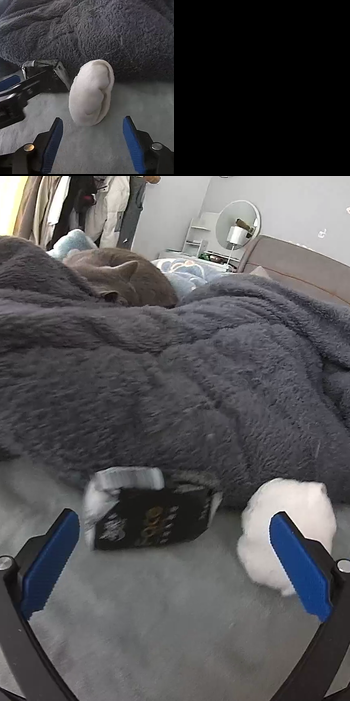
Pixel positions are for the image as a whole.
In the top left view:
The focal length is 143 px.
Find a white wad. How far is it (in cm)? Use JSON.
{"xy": [93, 93], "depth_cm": 13.5}
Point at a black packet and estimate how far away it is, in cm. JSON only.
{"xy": [56, 83], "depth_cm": 20.6}
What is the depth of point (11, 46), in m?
0.213
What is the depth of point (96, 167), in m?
0.124
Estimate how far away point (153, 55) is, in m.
0.151
